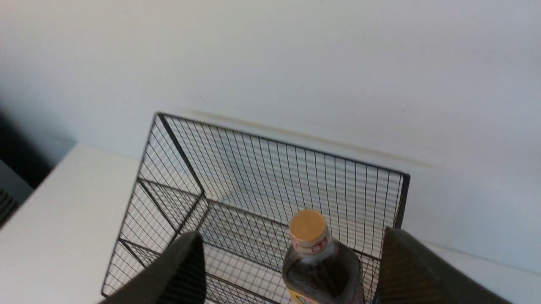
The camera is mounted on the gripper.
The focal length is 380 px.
In reality, the tan cap at [310, 237] is 35 millimetres wide.
The estimated depth of the soy-sauce bottle at [322, 269] from the camera is 392 millimetres.
Along the camera's viewing axis, the tan cap at [310, 237] is 361 millimetres out.
The distance from the tan cap at [310, 237] to the soy-sauce bottle at [322, 269] is 53 millimetres.
